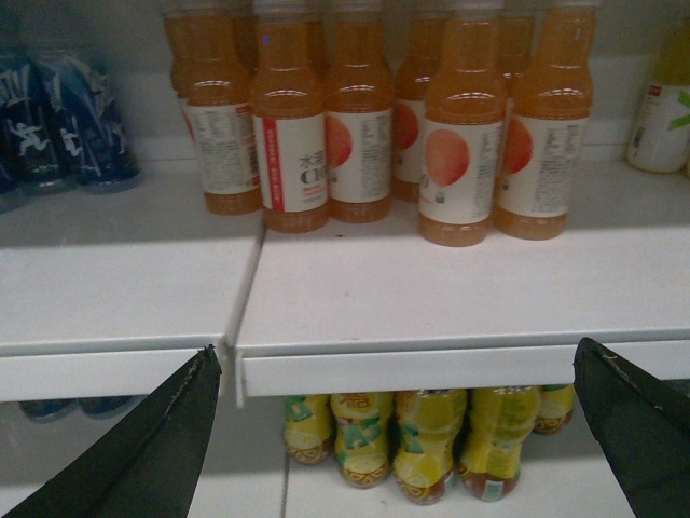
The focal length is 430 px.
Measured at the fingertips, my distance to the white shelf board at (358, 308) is 20.6 centimeters.
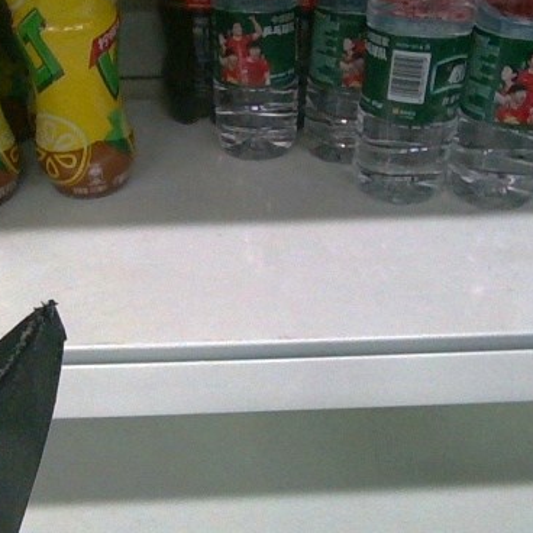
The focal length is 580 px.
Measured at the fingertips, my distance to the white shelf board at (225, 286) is 22.3 centimeters.
